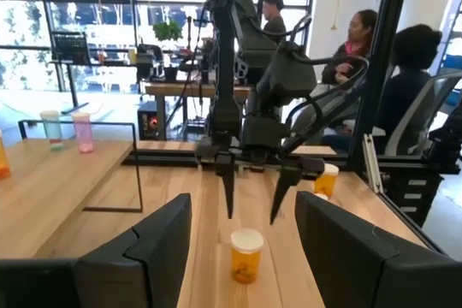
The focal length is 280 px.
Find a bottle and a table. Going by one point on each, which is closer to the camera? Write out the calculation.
Bottle: at (245, 254), depth ≈ 37.5 cm
Table: at (189, 89), depth ≈ 200.0 cm
Depths: 37.5 < 200.0
Closer: bottle
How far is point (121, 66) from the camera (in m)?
3.56
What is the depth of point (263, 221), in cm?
53.9
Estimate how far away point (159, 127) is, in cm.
220.0
